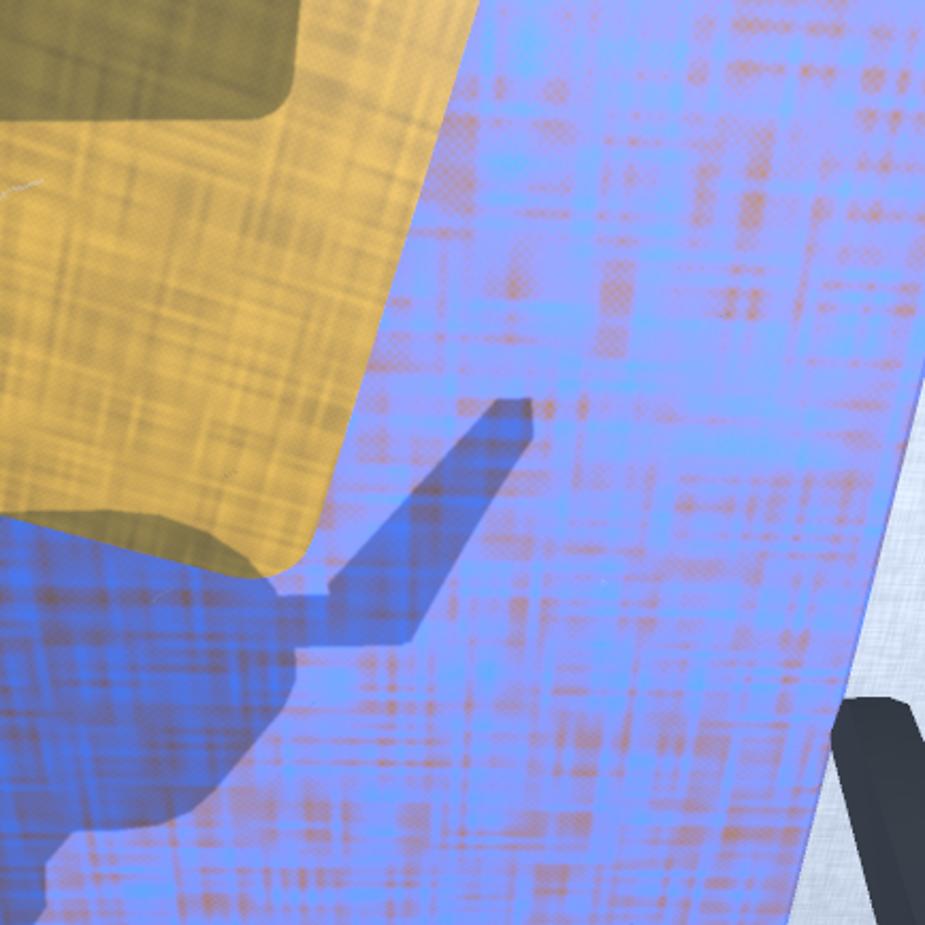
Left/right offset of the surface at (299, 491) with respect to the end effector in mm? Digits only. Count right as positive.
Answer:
-24
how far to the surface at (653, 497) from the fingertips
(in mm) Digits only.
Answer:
115
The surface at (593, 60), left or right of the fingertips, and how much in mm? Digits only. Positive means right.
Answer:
29
